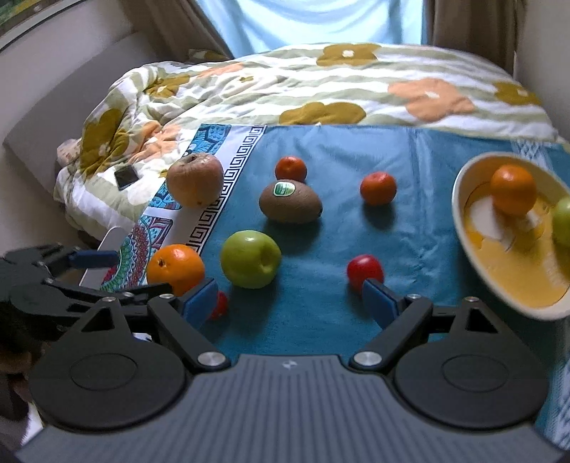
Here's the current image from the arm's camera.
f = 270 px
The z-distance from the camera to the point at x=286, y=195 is 0.261 m.
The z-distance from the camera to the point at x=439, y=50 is 0.860 m.
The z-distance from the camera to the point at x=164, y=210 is 0.342 m.
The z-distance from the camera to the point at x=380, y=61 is 0.877 m.
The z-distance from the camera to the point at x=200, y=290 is 0.113 m.
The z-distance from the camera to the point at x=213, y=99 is 0.961 m.
